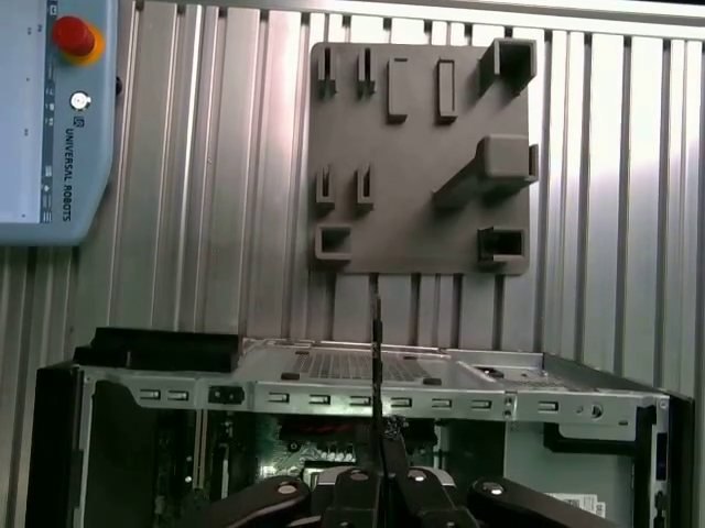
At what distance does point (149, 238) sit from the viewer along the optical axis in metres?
0.40

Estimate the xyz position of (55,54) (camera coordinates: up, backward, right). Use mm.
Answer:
(184, -368, -252)

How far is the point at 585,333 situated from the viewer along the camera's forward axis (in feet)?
1.35

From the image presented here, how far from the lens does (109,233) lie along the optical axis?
0.40 m

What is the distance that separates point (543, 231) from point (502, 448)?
234mm

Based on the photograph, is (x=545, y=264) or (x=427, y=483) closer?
(x=427, y=483)

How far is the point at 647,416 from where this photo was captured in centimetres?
24.3

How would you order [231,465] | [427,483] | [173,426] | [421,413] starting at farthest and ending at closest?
1. [173,426]
2. [231,465]
3. [421,413]
4. [427,483]

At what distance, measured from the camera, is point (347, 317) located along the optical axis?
1.327 ft

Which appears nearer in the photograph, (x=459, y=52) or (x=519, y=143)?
(x=519, y=143)

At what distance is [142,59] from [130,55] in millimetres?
12

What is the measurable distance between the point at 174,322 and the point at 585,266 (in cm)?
38.9

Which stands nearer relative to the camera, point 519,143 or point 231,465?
point 519,143

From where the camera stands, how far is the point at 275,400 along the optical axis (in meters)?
0.23

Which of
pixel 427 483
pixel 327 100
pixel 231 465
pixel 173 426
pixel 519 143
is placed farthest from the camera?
pixel 327 100

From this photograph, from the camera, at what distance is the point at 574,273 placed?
413 millimetres

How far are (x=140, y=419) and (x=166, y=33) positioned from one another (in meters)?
0.35

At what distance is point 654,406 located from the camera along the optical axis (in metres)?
0.24

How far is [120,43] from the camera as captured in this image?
405 mm

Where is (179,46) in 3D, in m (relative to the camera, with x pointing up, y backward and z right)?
(0.213, -0.411, -0.164)

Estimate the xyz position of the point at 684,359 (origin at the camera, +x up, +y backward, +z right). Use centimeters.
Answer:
(-8.5, -41.2, 31.8)

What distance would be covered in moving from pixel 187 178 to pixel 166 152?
32mm

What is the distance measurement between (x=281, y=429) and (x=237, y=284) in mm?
136
